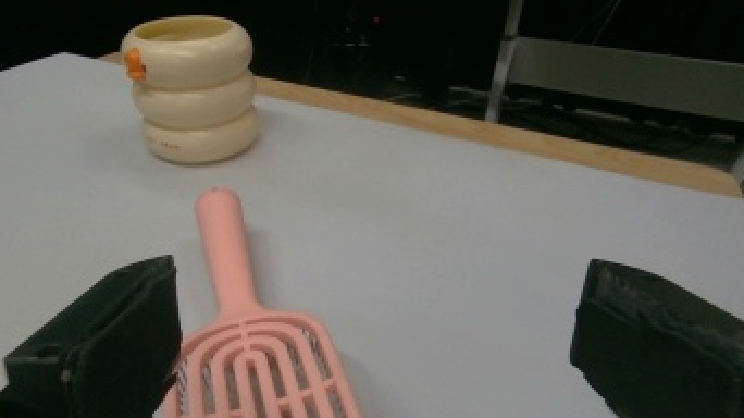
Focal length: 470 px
- If a loop walks image rows from top to bottom, which of the cup or the pink handle does it hit last?
A. the pink handle
B. the cup
- A.
- Of two statements, 'the pink handle is left of the centre' and 'the pink handle is right of the centre', which is false, the first or the second?
A. the first
B. the second
- B.
- Which side edge of the frame is the cup closest to: left or right?
A. left
B. right
- A.
- If the screen darkens row by row starting at the bottom, which of the cup or the pink handle goes dark first?
A. the cup
B. the pink handle
- B.
